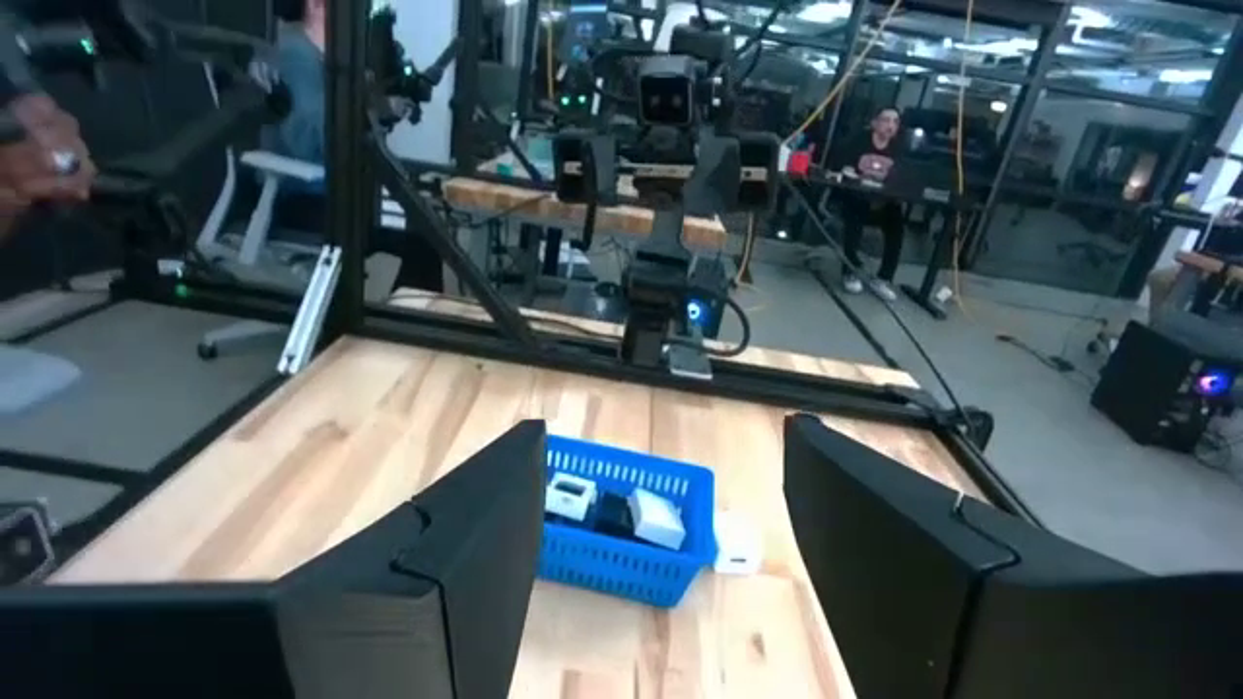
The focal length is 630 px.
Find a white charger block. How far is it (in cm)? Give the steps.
Pixel: (653, 513)
Opposite edges: (632, 511), (684, 528)
Span in pixels = √((684 - 632)² + (528 - 511)²) = 55 px
True span ≈ 3.9 cm
Depth = focal length × true span / span in pixels = 630 × 3.9 / 55 = 44.7 cm
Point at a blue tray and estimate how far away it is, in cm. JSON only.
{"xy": [636, 571], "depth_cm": 42.1}
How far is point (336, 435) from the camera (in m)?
0.563
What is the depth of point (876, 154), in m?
4.026
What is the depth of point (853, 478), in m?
0.080
